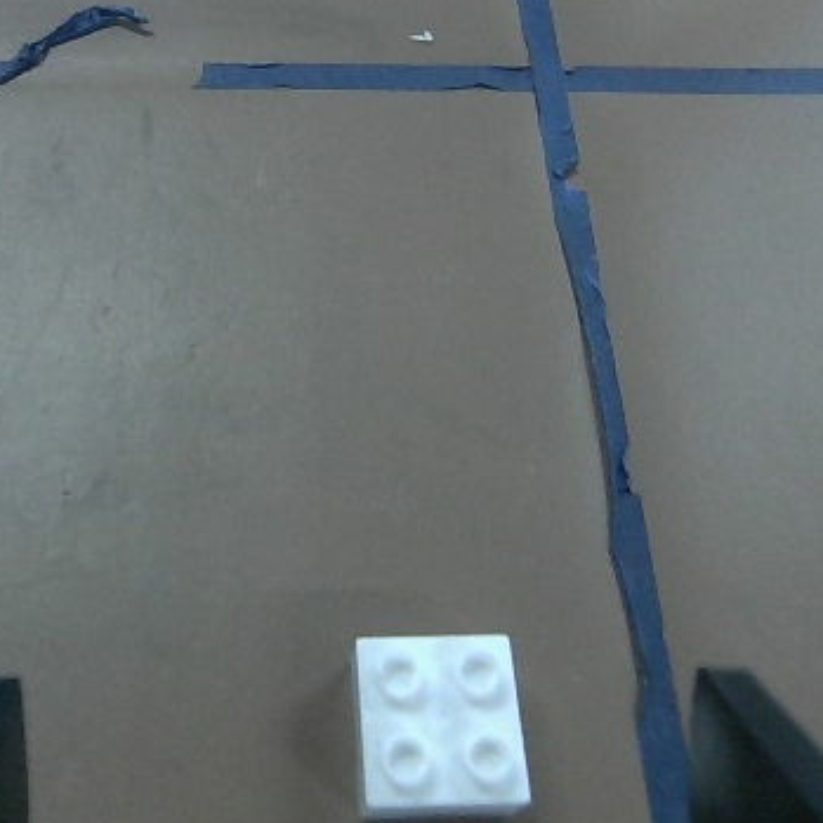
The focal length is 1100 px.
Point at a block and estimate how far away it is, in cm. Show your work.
Position in the image: (437, 696)
Edges: (439, 637), (444, 814)
Apparent size = √((444 − 439)² + (814 − 637)²) = 177 px
Real size ≈ 3.3 cm
Distance from the camera = focal length × real size / apparent size = 1100 × 3.3 / 177 = 20.5 cm
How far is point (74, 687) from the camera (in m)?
0.239
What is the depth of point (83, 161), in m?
0.312
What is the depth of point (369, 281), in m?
0.293
